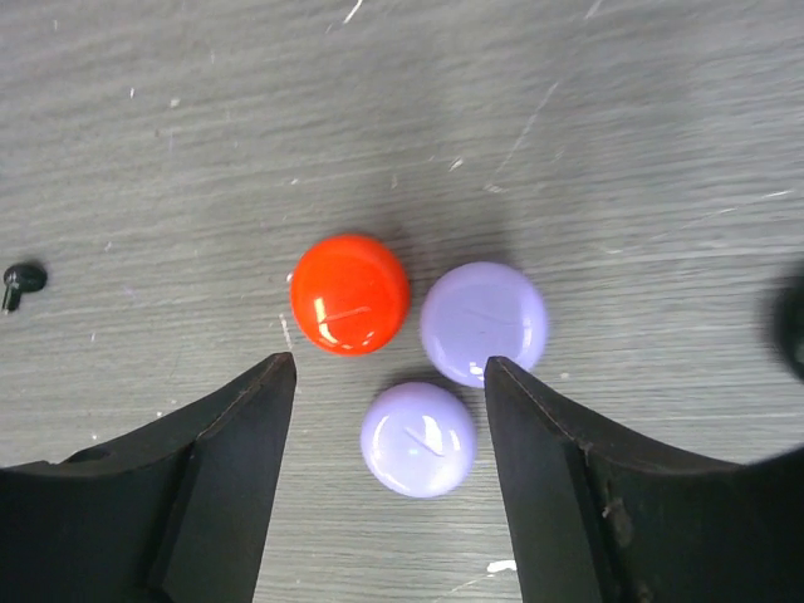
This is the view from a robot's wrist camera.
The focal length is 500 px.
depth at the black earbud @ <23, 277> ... 23.8 cm.
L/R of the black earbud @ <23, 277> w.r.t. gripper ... Left.
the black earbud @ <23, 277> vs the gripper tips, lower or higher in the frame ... Higher.
